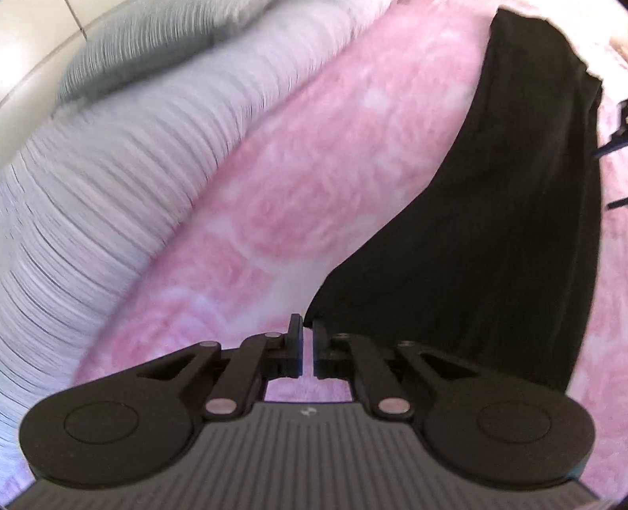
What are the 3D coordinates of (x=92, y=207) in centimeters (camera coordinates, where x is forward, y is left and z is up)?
(18.8, 17.8, 3.9)

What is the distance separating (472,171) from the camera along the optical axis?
0.268 metres

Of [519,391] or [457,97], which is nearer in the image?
[519,391]

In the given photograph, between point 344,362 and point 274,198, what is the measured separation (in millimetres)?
212

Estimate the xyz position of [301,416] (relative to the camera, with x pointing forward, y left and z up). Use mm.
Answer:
(61, 3, -37)

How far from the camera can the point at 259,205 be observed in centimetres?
28.0

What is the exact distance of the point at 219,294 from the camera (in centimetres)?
24.4

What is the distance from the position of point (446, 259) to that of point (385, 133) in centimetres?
16.2

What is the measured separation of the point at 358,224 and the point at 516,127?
0.266 m

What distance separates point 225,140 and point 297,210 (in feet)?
0.322

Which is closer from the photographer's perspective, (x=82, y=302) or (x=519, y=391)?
(x=519, y=391)

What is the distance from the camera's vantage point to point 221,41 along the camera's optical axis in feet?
0.897

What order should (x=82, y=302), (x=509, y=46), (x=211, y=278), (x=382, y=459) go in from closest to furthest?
(x=382, y=459)
(x=82, y=302)
(x=211, y=278)
(x=509, y=46)

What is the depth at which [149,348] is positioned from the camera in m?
0.221

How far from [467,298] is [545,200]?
6.13 inches

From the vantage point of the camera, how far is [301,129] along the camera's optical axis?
32.4 cm

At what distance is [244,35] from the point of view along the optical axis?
0.921 feet

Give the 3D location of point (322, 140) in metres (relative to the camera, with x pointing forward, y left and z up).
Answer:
(0.314, -0.010, 0.127)

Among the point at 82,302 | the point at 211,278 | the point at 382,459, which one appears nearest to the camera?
the point at 382,459

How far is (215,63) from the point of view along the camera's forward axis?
0.260m

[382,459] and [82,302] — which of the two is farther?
[82,302]

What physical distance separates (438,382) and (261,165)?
0.279 m

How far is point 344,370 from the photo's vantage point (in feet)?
0.330
